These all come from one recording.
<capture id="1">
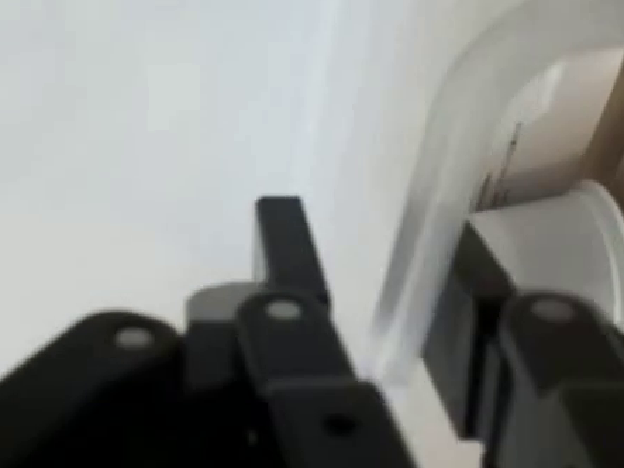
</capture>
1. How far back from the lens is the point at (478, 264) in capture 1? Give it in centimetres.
15.0 cm
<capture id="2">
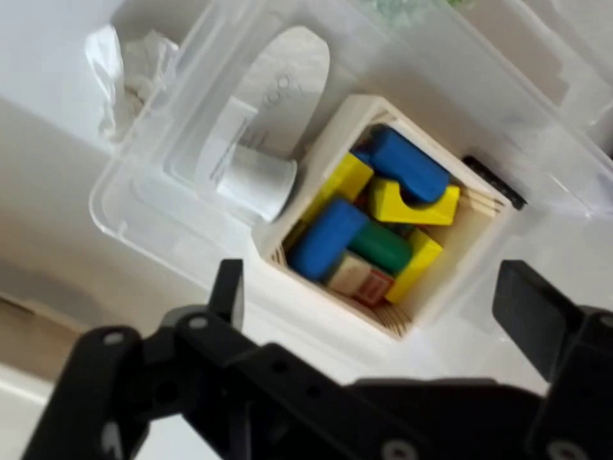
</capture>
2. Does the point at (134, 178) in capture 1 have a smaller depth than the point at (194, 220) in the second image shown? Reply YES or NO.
YES
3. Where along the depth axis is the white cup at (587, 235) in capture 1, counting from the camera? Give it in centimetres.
28.8 cm
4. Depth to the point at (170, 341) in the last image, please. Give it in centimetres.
11.3 cm
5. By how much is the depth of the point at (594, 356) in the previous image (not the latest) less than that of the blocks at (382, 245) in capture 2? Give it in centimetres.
24.3 cm
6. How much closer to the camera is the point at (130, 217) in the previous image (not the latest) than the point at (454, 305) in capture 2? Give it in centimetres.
16.1 cm
